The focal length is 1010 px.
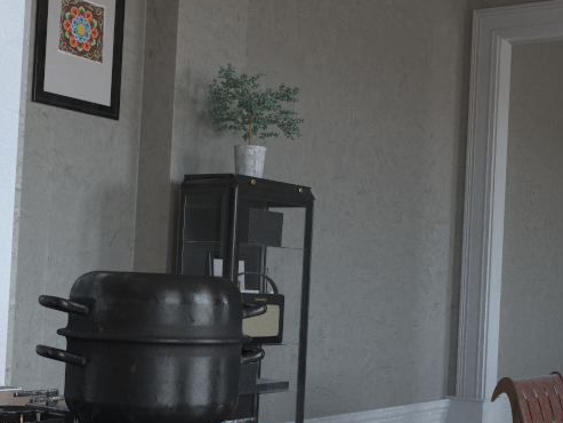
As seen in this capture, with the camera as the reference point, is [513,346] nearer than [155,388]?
No

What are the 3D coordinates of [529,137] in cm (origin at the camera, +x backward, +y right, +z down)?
(-797, 197, -59)

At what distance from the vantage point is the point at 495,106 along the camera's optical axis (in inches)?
270

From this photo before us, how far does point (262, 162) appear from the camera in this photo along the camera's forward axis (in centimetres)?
440

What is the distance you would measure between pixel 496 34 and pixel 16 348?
4.18 meters

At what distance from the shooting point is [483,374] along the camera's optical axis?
6.72 meters

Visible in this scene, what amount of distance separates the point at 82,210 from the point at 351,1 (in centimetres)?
237

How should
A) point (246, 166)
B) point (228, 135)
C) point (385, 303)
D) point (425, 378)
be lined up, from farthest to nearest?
point (425, 378), point (385, 303), point (228, 135), point (246, 166)

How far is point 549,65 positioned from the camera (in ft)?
27.2

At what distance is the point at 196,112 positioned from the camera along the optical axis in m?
4.57

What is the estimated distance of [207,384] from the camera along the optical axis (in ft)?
3.11

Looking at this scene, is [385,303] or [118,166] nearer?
[118,166]

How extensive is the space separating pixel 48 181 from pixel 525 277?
15.7ft

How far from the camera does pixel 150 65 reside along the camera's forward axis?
4.56 metres

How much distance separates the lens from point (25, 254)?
407 cm

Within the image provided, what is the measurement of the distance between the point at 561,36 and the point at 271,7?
7.78ft

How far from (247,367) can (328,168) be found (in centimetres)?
184

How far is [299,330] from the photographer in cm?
447

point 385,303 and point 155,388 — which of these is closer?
point 155,388

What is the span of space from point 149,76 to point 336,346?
205 centimetres

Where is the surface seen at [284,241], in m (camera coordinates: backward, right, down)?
(-4.39, 0.02, 0.13)

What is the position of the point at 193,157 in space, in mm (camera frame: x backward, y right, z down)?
(-4551, -387, -239)

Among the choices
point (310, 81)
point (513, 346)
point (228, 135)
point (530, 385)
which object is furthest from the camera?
point (513, 346)
